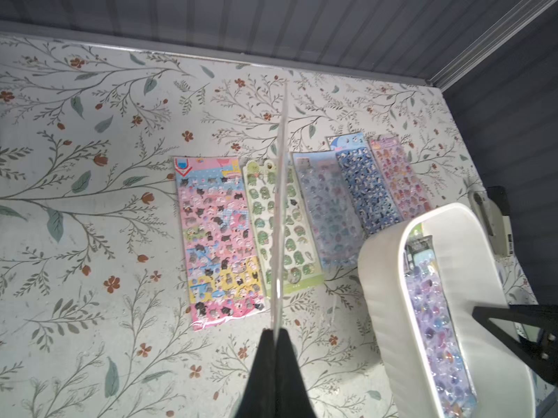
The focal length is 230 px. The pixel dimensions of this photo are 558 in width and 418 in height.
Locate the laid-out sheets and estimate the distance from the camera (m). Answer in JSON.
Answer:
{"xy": [218, 239], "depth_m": 0.326}

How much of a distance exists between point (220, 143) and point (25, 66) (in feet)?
0.856

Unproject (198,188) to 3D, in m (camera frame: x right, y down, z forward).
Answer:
(-0.115, -0.027, 0.334)

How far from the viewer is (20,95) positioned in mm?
284

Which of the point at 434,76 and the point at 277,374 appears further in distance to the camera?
the point at 434,76

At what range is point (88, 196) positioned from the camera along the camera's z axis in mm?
281

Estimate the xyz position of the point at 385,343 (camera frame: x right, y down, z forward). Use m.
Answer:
(0.111, 0.133, 0.249)

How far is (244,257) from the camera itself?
1.086 feet

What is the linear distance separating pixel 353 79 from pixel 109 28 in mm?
481

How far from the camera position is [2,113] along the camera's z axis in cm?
27.2

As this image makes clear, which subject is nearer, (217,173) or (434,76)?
(217,173)

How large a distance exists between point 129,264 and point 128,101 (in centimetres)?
22.0

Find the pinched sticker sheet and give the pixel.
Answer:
[280, 181]

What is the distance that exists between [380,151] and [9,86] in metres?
0.595

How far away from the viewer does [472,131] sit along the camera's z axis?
0.664m

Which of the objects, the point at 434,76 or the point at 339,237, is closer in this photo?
the point at 339,237

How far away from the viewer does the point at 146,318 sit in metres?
0.268

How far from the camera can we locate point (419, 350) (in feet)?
0.678

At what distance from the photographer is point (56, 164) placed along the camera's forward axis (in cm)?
27.8
